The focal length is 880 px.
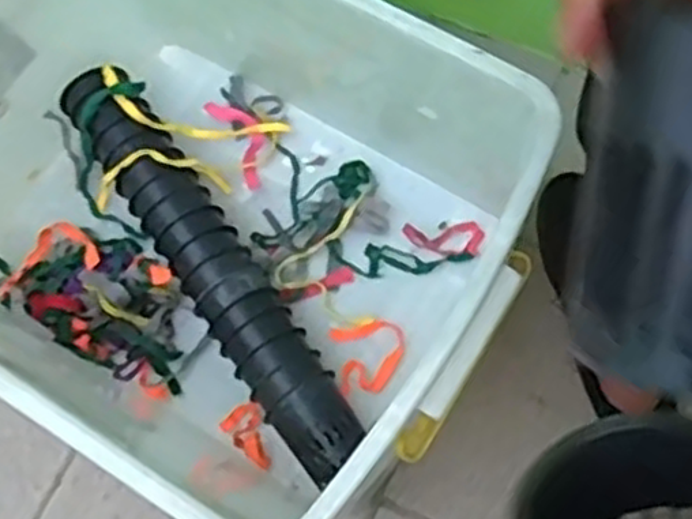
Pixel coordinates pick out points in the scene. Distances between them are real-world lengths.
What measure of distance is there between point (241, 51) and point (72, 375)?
340 mm

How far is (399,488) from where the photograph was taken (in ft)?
2.712

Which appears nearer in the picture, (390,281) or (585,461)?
(585,461)

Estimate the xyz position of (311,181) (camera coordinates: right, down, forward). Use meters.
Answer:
(-0.034, -0.079, 0.893)

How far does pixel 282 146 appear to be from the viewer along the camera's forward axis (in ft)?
2.993

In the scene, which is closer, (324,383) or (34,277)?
(324,383)

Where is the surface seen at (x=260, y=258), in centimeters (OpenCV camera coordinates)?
(-8.1, -0.3, 87.8)

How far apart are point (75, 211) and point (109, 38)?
186 millimetres

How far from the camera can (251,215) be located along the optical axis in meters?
0.902

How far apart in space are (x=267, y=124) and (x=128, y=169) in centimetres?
14.2

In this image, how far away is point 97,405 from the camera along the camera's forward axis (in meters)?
0.833

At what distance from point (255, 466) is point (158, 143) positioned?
0.322m

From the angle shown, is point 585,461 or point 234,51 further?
point 234,51

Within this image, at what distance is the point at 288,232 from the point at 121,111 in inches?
7.78

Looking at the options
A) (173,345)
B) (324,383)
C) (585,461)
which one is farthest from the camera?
(173,345)

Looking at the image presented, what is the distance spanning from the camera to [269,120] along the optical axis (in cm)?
91.2

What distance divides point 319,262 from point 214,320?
0.115 m

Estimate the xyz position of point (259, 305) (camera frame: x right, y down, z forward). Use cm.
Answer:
(-7.6, 4.0, 81.2)

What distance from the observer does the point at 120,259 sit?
2.861 feet

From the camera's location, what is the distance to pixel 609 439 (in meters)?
0.295

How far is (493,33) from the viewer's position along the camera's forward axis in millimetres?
911

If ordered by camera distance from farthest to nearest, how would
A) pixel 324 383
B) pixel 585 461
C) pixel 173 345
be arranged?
pixel 173 345 → pixel 324 383 → pixel 585 461

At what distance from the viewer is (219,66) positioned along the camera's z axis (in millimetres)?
939
